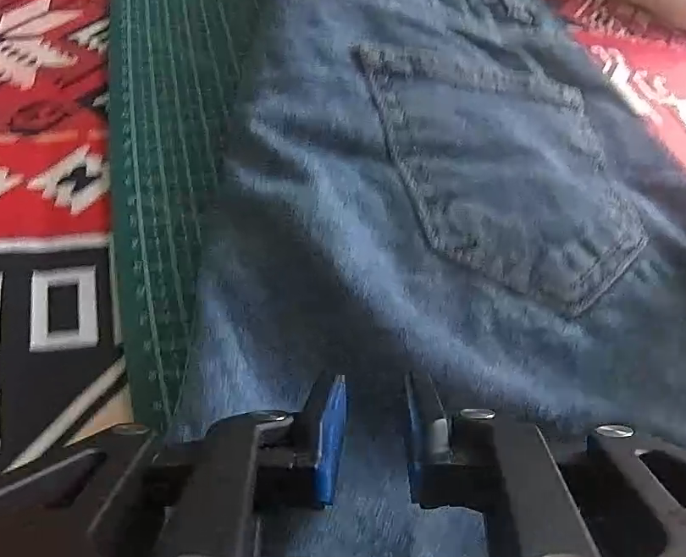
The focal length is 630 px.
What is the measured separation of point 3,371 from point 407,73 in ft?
0.636

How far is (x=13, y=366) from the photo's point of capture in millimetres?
172

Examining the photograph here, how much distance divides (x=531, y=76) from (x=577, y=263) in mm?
110

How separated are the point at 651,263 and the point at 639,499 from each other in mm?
192

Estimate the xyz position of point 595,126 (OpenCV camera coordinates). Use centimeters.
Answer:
(12.3, -7.3, 28.4)

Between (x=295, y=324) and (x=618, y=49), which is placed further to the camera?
(x=618, y=49)

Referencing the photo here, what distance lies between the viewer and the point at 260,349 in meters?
0.174

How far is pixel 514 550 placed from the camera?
0.066 metres

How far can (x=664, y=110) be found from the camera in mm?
367

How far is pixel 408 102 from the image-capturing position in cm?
24.9

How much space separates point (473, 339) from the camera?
0.199 m

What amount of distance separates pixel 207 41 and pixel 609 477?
0.272 m

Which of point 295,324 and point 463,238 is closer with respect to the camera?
point 295,324

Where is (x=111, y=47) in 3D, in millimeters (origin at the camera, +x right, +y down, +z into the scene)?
(-110, -107, 269)

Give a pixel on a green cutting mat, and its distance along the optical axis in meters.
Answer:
(161, 91), 0.258 meters

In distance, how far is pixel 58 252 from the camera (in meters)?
0.200

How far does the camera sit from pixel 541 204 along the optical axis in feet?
0.789

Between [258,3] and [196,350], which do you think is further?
[258,3]
